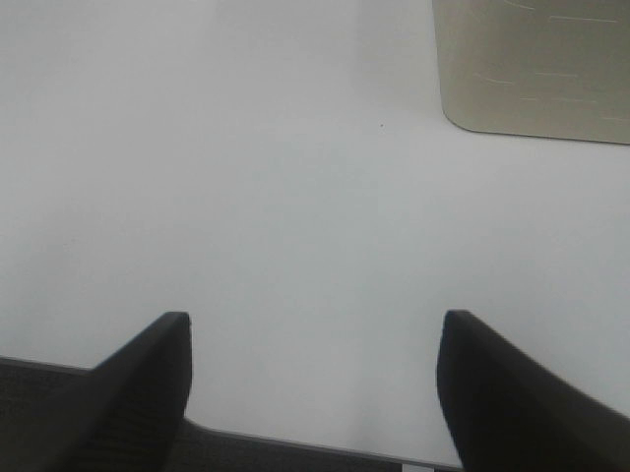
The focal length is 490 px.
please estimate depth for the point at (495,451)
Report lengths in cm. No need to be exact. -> 9 centimeters
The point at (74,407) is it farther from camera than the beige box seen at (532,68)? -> no
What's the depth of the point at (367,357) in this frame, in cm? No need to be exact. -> 34 centimeters
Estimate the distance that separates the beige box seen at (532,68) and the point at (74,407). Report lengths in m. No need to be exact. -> 0.41 meters
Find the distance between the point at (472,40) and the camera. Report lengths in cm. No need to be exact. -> 39 centimeters
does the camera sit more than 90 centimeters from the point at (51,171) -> no
